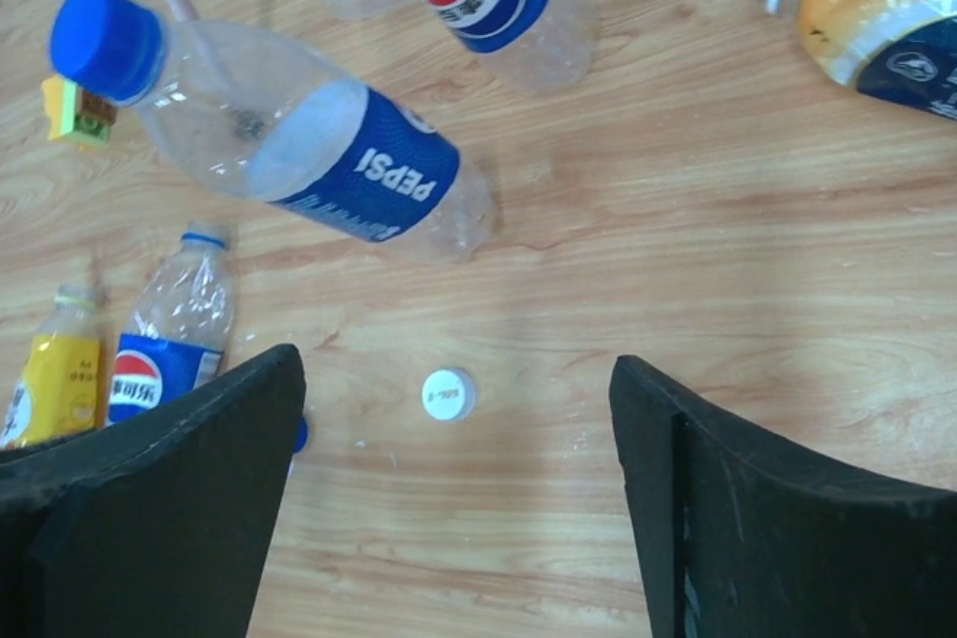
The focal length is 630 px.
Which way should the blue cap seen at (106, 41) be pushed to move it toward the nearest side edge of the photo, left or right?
Left.
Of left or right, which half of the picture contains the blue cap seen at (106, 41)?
Left.
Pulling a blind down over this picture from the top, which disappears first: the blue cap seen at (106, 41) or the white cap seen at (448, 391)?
The blue cap.
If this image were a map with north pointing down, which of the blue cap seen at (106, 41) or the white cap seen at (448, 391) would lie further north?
The white cap.
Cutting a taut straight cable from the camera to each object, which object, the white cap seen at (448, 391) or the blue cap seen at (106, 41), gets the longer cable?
The white cap.
